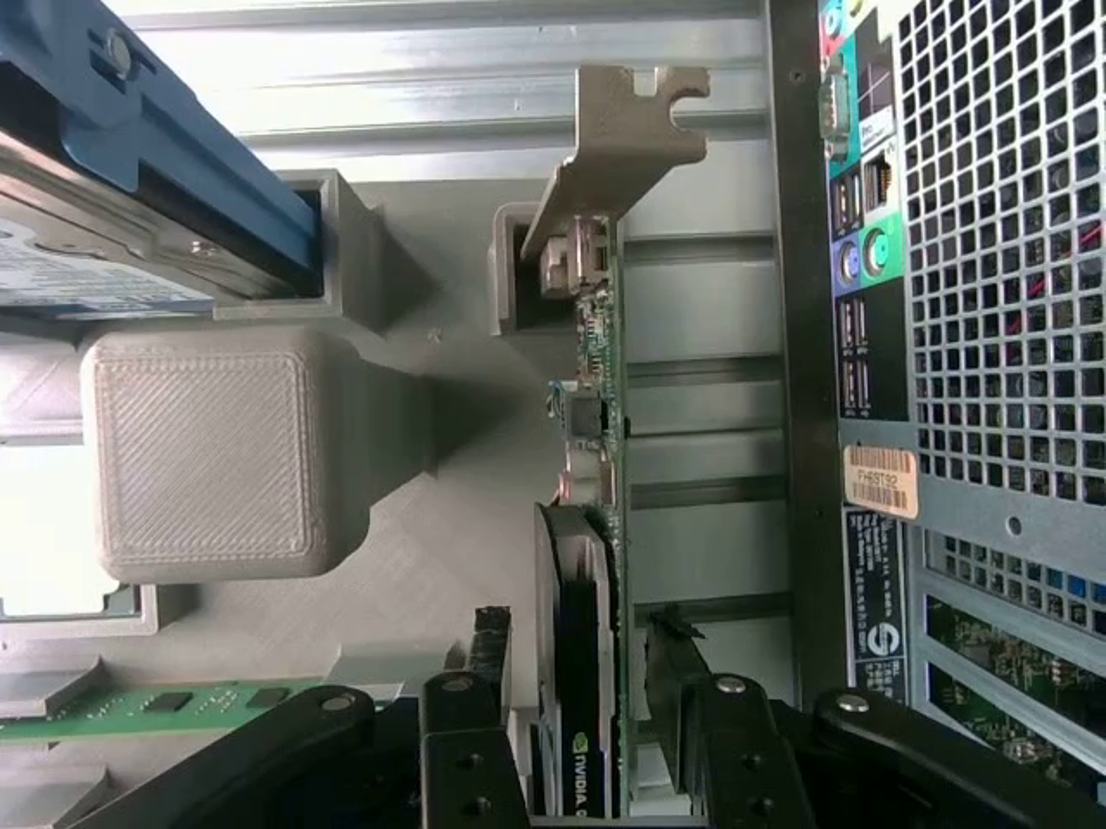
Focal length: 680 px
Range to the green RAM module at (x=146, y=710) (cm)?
19.6 centimetres
